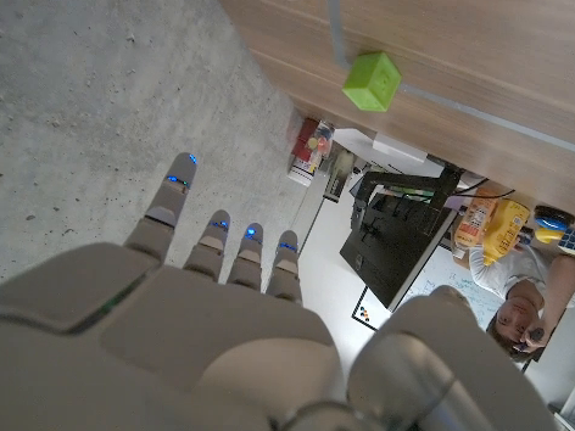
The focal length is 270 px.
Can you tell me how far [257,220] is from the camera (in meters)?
1.100

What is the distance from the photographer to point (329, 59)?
1.499ft

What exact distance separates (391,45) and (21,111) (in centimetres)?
43.4

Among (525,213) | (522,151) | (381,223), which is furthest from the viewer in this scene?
(381,223)

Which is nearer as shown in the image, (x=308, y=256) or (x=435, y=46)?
(x=435, y=46)

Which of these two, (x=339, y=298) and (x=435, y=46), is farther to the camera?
(x=339, y=298)

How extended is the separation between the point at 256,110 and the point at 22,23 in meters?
0.489

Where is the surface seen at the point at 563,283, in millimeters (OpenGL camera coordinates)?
(1157, -262, -1090)

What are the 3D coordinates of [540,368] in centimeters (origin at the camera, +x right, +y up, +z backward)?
(189.5, -105.9, -194.0)

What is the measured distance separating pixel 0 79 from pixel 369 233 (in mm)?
1131

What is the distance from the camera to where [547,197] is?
21.56 inches

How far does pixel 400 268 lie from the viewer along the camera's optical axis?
90.0 cm

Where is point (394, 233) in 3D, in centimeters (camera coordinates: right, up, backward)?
(41.5, -6.4, -103.3)

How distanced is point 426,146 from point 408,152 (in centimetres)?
7.8

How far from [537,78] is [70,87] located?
0.524 metres

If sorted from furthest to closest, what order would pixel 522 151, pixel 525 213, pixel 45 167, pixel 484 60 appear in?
pixel 525 213, pixel 522 151, pixel 45 167, pixel 484 60

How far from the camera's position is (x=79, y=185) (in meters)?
0.384

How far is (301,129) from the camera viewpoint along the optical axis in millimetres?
1002

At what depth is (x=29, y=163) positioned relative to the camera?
0.321 metres

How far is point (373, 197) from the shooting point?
1335 mm

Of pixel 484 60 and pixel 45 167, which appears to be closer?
pixel 484 60

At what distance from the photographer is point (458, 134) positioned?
19.08 inches

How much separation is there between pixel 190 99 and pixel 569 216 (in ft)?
3.024
